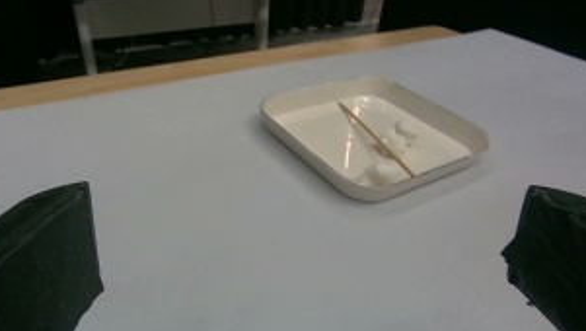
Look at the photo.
Need depth of point (x=423, y=172) from the camera. Reply in plain English. It's about 30.4 cm away.
Quick one: depth of point (x=20, y=78)? Reply in plain English. Close to 153.7 cm.
Quick one: point (x=248, y=147) or point (x=220, y=41), which is farther out from the camera? Reply in plain English. Point (x=220, y=41) is further away.
How far does the camera sit from point (x=583, y=45)? Reply in plain English. About 97.7 cm.
Depth to point (x=127, y=16), please. Reply in plain English. Approximately 162.5 cm.
How far away from the viewer does point (x=135, y=187) sit? Reply in plain English. 28.7 cm from the camera.
Q: distance between point (x=20, y=78) and point (x=583, y=45)? Reply in plain English. My estimate is 175.7 cm.
